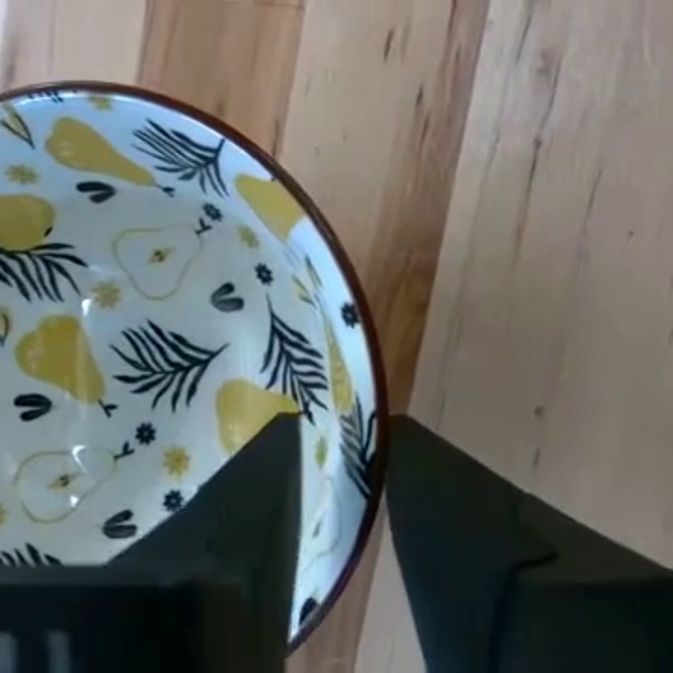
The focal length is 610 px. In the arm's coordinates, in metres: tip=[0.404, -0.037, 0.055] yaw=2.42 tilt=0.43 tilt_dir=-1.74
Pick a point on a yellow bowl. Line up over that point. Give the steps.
Yellow bowl: pixel (96, 356)
Where the gripper would land: (352, 448)
Offset right in the picture ≈ -0.064 m
Offset up in the picture ≈ 0.017 m
Picture right, in the arm's axes = (cos(yaw), sin(yaw)) = (cos(2.42), sin(2.42)) = (-0.751, 0.661)
Picture up, in the arm's axes = (-sin(yaw), cos(yaw)) = (-0.661, -0.751)
Move = offset right · picture right + offset up · picture up = -0.064 · (-0.751, 0.661) + 0.017 · (-0.661, -0.751) = (0.037, -0.055) m
Goal = tip + move = (0.404, -0.037) + (0.037, -0.055) = (0.441, -0.092) m
Distance to move = √(0.037² + (-0.055)²) = 0.066 m
Lined up before moving (within 0.02 m)? 0.066 ≥ 0.02, so no
